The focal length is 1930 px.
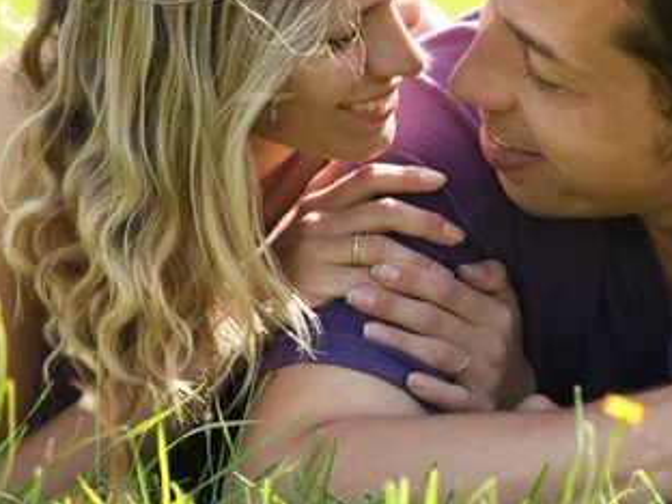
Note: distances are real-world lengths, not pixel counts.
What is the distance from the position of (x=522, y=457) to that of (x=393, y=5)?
874mm

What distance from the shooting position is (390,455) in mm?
3329

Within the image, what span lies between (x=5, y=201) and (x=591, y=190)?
1114 mm

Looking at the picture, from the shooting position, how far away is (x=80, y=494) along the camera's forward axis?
3291mm

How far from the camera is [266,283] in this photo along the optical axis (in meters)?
3.57

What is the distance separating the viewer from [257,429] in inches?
137

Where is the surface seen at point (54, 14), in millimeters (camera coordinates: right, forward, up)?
(-526, 3640, 446)

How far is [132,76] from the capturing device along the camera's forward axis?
139 inches

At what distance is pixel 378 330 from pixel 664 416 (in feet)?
1.79

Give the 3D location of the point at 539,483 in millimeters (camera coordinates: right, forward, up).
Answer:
(339, 3215, -386)

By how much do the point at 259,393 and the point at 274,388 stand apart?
1.8 inches

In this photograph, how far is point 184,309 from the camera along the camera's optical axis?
12.0ft

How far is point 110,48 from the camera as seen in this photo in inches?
138

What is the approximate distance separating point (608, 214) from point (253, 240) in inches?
28.9

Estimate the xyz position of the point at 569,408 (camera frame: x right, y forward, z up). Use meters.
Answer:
(0.46, 3.78, -0.31)

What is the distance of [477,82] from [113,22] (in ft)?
2.30

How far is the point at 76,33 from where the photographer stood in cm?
356

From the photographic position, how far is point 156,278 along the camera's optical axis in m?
3.54
